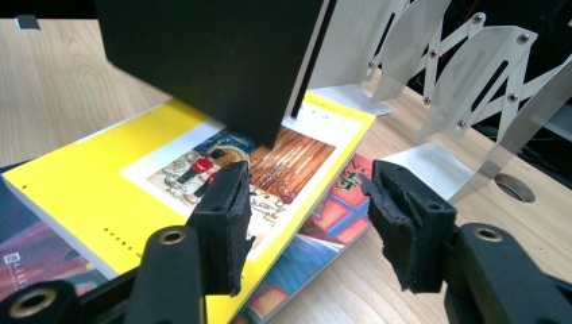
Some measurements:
So how far away from us is the yellow book at pixel (101, 189) in this picture? Answer: Maybe 15.9 centimetres.
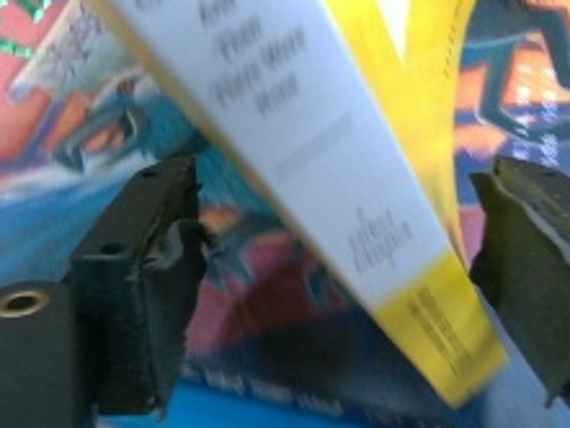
So how far away from us is the yellow paperback at pixel (339, 189) in this picture? Answer: Maybe 6.2 centimetres.
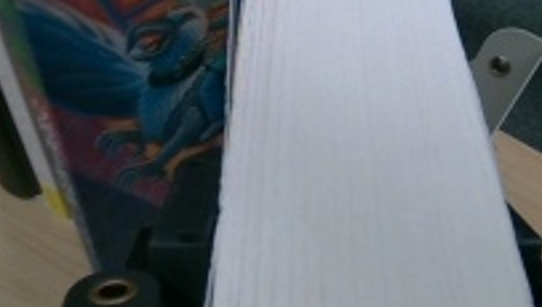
So how far away from us is the metal bookend at pixel (505, 70) in this picture? Answer: Maybe 25.7 centimetres.
